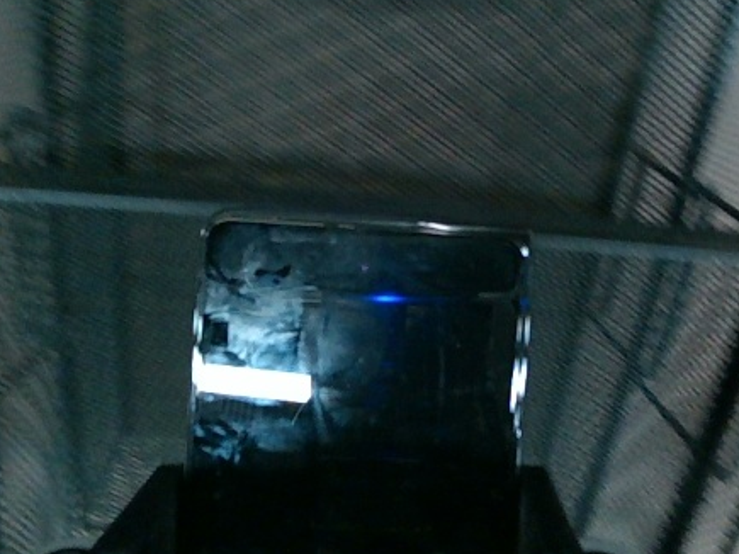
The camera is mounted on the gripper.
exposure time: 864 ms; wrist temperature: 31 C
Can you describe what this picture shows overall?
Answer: A dark, glossy, phone-like object with rounded corners stands upright at the lower center, its smudged surface reflecting a bright white patch and a small blue light. Behind it are grey surfaces with a fine striped or mesh-like texture, crossed by a horizontal bar and some dark lines. The image is dim and grainy, with dark shapes along the bottom edge.
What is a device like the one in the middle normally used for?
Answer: Making calls, messaging and using apps.
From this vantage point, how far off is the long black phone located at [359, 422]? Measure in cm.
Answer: 14.5 cm
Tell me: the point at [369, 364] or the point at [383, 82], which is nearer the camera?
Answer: the point at [369, 364]
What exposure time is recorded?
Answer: 864 ms
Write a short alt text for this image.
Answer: A shiny dark phone-like device in front of a dim, mesh-textured grey background.
